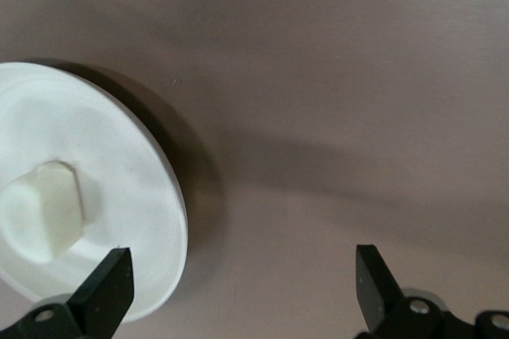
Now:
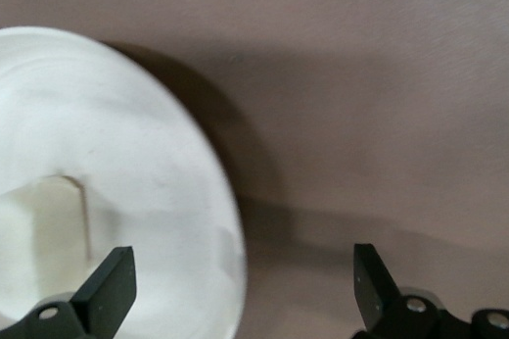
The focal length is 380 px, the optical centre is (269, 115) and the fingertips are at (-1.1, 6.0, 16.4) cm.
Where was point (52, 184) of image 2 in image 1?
[52, 170]
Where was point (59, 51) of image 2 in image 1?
[47, 74]
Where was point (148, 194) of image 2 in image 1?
[122, 175]
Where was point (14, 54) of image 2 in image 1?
[14, 75]
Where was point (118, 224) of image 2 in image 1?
[103, 196]
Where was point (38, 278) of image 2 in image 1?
[48, 235]
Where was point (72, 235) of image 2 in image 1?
[70, 204]
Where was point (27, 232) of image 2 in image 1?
[37, 205]
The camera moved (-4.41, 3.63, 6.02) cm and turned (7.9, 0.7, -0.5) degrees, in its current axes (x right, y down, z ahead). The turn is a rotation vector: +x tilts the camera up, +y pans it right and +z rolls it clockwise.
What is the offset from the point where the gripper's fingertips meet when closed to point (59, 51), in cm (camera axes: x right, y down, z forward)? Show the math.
Same point in image 1: (47, 74)
Lens distortion: small
Without the rotation = (47, 74) rotated by (-7.9, -0.7, 0.5) degrees = (42, 124)
Shift in y = 124 - 51 = 73 px
Pixels from centre = 124 - 115 = 9 px
Depth = (focal length × move down - pixels from centre × move ahead) / shift = (380 × 3.63 - 9 × 6.02) / 73 = (1379.4 - 54.18) / 73 = 1325.22 / 73 = 18.2 cm
Right of the camera = (x - centre x) × depth / focal length = (59 - 269) × 18.2 / 380 = -10.1 cm
Down from the camera = (y - centre y) × depth / focal length = (51 - 115) × 18.2 / 380 = -3.1 cm
From the fingertips = (right, down, depth) - fingertips = (-10.1, -3.1, 18.2) - (-1.1, 6.0, 16.4) = (-9.0, -9.1, 1.8) cm
Is that point where the fingertips would close? no
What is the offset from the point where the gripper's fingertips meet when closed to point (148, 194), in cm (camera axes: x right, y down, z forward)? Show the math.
Same point in image 1: (122, 175)
Lens distortion: small
Without the rotation = (122, 175) rotated by (-7.9, -0.7, 0.5) degrees = (111, 229)
Shift in x = 111 - 148 = -37 px
Pixels from centre = 111 - 269 = -158 px
Depth = (focal length × move right - pixels from centre × move ahead) / shift = (380 × (-4.41) - (-158) × 6.02) / (-37) = (-1675.8 - (-951.16)) / (-37) = -724.64 / (-37) = 19.6 cm
Right of the camera = (x - centre x) × depth / focal length = (148 - 269) × 19.6 / 380 = -6.2 cm
Down from the camera = (y - centre y) × depth / focal length = (194 - 115) × 19.6 / 380 = 4.1 cm
From the fingertips = (right, down, depth) - fingertips = (-6.2, 4.1, 19.6) - (-1.1, 6.0, 16.4) = (-5.1, -1.9, 3.2) cm
Is that point where the fingertips would close? no
